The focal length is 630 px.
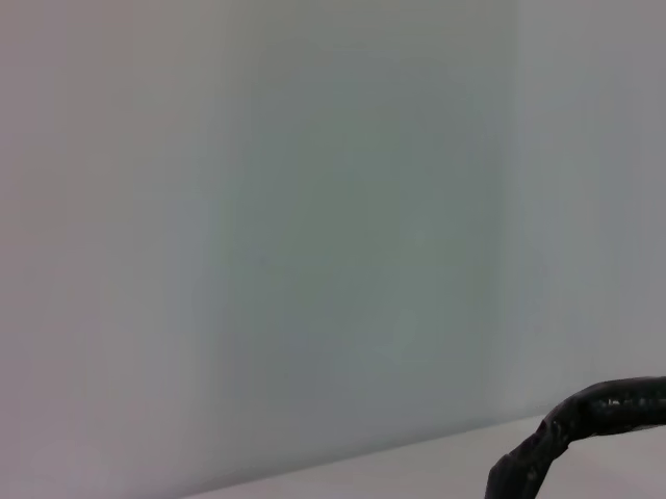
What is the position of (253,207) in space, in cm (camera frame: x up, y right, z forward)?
(3.2, -5.2, 45.0)

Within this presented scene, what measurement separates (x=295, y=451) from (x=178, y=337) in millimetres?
140

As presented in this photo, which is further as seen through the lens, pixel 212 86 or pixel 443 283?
pixel 443 283

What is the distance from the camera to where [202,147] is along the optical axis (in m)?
0.425

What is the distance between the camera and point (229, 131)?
17.00 inches

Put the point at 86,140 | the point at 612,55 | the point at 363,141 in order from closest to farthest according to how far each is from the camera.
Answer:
the point at 86,140
the point at 363,141
the point at 612,55

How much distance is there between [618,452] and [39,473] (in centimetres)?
44.9

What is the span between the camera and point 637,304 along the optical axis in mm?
691

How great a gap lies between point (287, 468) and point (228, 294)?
0.498 feet

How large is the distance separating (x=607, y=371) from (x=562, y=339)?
8.9 centimetres

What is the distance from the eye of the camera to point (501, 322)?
23.35 inches

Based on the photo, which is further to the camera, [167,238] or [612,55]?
[612,55]

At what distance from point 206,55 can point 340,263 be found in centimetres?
18.2

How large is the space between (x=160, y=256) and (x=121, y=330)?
0.055 metres

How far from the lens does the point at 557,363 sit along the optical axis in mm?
643

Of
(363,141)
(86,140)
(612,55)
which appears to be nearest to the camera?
(86,140)

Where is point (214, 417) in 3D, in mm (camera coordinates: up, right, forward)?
(-120, -81, 462)

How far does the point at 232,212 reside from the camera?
0.443m

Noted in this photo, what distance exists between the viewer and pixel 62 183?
15.22 inches

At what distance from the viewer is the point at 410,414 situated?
55.5cm

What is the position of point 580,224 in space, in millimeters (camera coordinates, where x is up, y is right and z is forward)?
(28, 248, 624)

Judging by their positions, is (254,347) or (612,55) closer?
(254,347)

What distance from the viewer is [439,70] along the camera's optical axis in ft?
1.672
